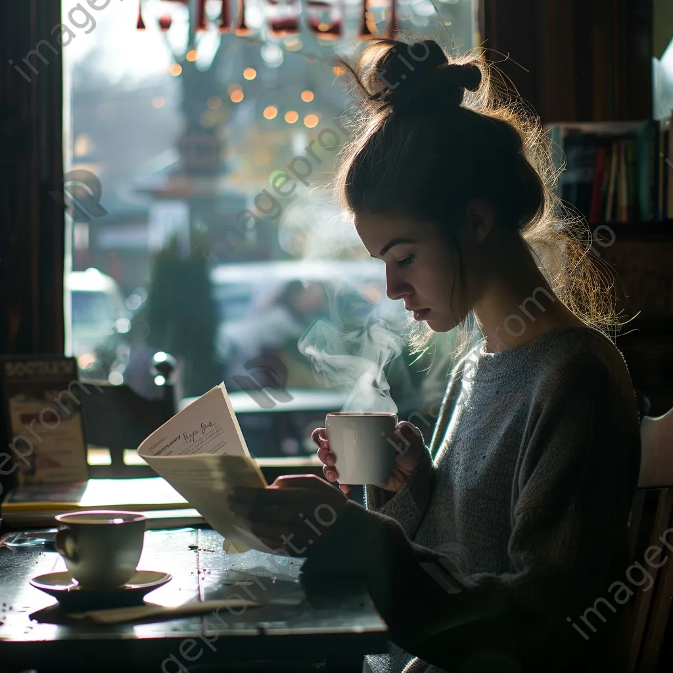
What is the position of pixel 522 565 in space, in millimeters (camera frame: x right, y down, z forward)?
(195, 241, 871)

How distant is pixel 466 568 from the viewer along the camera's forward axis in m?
1.08

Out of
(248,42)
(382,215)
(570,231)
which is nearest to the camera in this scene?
(382,215)

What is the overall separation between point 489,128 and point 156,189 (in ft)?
7.64

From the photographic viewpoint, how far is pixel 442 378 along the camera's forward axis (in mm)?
2684

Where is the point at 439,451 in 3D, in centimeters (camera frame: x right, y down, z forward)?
(16, 18, 132)

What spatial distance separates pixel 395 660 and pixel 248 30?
7.01 feet

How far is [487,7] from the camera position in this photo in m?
2.48

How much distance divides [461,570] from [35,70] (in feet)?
6.46

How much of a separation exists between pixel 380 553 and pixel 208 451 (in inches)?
12.1

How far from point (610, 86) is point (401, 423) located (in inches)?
65.0

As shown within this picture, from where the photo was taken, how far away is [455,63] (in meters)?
1.25

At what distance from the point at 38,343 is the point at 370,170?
61.2 inches

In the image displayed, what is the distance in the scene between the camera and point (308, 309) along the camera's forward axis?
317 cm

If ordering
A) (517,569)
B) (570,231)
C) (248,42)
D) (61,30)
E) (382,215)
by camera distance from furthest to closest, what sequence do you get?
(248,42), (61,30), (570,231), (382,215), (517,569)

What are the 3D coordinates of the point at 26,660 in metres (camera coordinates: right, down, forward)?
(-0.26, 0.28, 0.71)

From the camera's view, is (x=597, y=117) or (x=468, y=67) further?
(x=597, y=117)

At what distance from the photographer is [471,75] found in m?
1.21

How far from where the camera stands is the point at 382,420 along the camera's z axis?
4.00 ft

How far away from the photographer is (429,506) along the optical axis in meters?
1.25

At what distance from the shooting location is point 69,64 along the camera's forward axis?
2498mm

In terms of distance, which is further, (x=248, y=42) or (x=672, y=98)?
(x=248, y=42)

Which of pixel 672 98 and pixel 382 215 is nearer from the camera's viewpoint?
pixel 382 215
